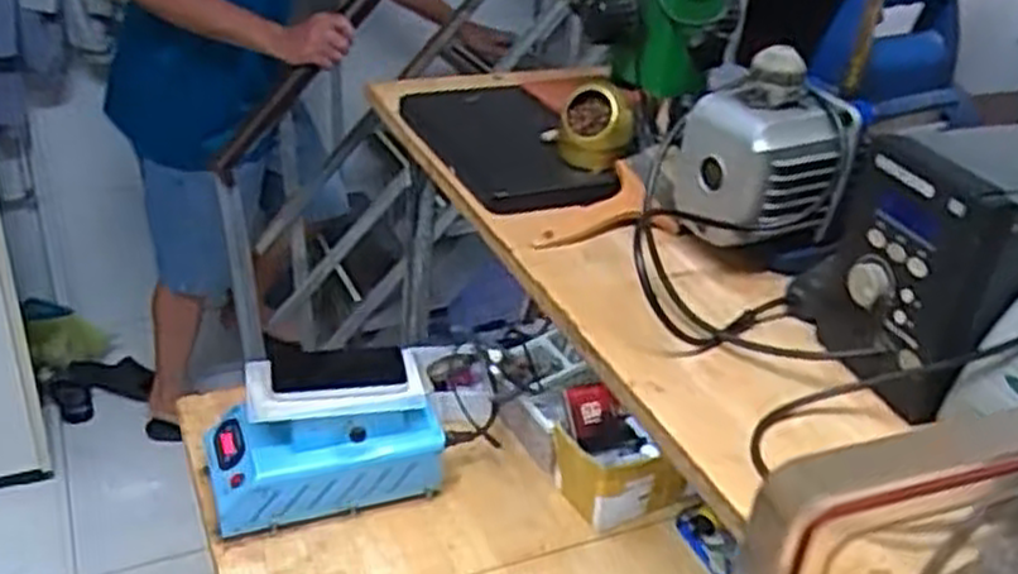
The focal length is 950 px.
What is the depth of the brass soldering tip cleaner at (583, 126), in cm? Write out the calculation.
Edges: (624, 90), (569, 165)
Real span ≈ 8.6 cm
Span in the image = √((624 - 569)² + (165 - 90)²) = 93 px
Depth = focal length · real span / span in the image = 950 · 8.6 / 93 = 87.8 cm
